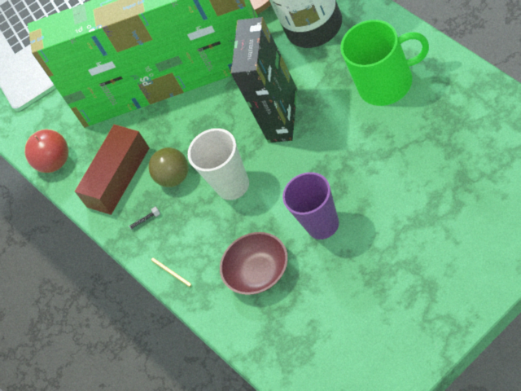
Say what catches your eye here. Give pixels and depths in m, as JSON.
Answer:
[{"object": "box", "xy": [135, 51], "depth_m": 2.189}]

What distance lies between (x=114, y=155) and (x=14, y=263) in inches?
38.40

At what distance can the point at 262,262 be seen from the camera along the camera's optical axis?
2.077 metres

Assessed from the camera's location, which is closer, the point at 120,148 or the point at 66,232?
the point at 120,148

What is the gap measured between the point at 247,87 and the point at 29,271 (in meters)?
1.149

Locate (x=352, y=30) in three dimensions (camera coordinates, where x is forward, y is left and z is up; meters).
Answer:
(2.126, -0.127, 0.228)

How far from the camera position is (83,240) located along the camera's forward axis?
10.134ft

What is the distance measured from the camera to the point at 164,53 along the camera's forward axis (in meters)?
2.203

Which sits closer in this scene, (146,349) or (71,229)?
(146,349)

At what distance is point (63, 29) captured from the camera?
215.6cm

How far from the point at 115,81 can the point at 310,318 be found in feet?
1.573

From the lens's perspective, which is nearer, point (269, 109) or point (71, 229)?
point (269, 109)

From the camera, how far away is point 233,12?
7.089ft

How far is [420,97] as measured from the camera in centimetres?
214.7

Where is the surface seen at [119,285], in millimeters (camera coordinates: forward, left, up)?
(3005, 276, -176)

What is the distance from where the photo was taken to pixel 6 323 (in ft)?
9.967

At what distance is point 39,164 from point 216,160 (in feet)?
0.901

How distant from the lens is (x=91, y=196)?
217.3 cm
